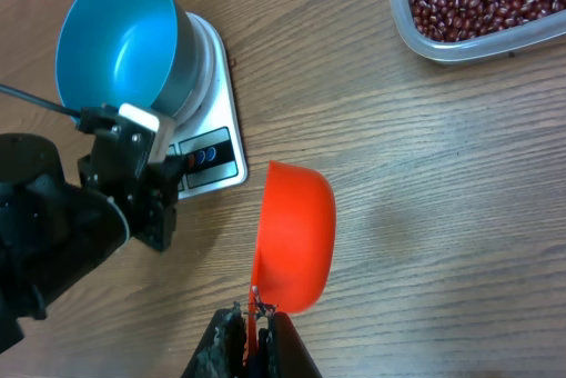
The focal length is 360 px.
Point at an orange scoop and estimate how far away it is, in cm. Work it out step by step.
Position in the image: (296, 221)
Endpoints: (258, 237), (331, 248)
Apparent size = √((331 − 258)² + (248 − 237)²) = 74 px
True size ≈ 2.6 cm
Distance = focal length × true size ÷ apparent size = 360 × 2.6 ÷ 74 = 12.6 cm
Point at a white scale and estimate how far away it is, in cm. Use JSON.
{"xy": [198, 133], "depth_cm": 40.4}
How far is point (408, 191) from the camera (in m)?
0.329
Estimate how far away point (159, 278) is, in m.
0.447
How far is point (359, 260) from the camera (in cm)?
34.5
